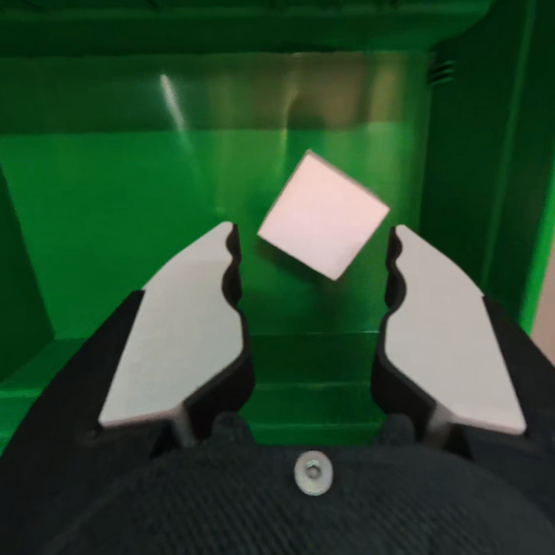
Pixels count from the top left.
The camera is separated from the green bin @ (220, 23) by 13.9 cm.
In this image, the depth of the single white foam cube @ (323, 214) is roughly 15.2 cm.
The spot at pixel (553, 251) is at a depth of 20.4 cm.
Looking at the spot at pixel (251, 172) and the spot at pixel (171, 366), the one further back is the spot at pixel (251, 172).
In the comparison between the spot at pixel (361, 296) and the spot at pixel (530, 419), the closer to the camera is the spot at pixel (530, 419).
